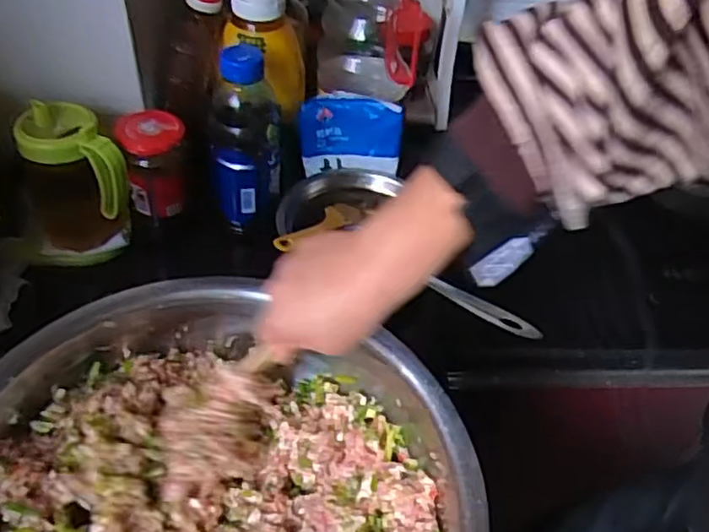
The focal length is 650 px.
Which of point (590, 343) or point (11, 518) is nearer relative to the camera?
point (11, 518)

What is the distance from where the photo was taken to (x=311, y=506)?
491 millimetres

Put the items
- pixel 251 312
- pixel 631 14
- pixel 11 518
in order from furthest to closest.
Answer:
pixel 251 312, pixel 11 518, pixel 631 14

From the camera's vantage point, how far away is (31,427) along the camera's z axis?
47.4 centimetres

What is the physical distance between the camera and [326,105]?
2.248ft

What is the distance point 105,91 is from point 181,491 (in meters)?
0.45

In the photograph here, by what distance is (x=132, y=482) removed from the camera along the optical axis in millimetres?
454

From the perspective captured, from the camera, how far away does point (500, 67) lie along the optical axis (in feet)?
1.20

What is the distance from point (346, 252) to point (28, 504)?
269 mm

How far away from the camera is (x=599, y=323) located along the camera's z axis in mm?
665

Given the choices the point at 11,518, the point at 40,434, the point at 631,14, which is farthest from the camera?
the point at 40,434

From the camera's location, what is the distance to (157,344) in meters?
0.54

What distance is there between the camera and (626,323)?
66.8 cm

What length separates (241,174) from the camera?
64.7 centimetres

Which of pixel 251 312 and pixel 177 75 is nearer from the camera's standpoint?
pixel 251 312

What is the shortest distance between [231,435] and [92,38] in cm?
44.5

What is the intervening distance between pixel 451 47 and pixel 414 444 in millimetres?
517

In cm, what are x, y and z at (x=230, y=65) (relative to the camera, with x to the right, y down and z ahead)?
(-11.1, -17.9, 57.9)

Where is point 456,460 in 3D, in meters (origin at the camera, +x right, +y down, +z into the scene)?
(0.071, 0.135, 0.450)

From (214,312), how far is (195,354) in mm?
47

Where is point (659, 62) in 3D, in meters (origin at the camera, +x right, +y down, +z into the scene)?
(0.149, -0.100, 0.316)

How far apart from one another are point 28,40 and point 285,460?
50.8 centimetres

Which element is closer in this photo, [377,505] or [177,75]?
[377,505]
